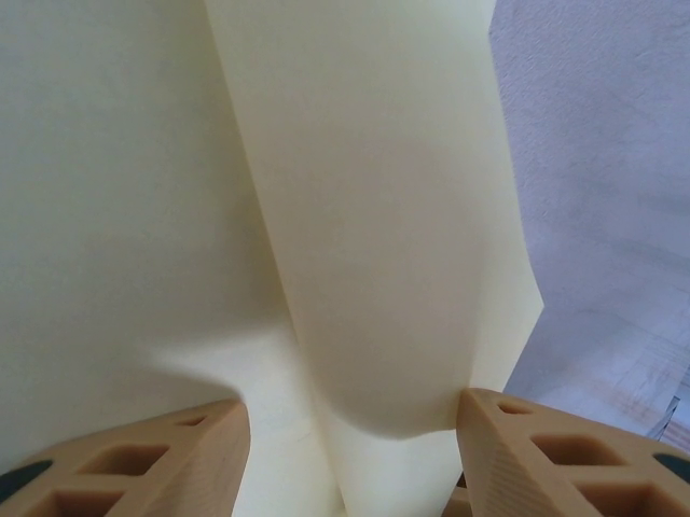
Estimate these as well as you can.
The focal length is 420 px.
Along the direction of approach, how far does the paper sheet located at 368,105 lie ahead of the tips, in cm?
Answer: 1.5 centimeters
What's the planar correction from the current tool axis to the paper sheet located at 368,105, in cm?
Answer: 0.4 centimeters to the right and 6.3 centimeters up
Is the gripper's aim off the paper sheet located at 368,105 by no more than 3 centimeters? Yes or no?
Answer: no
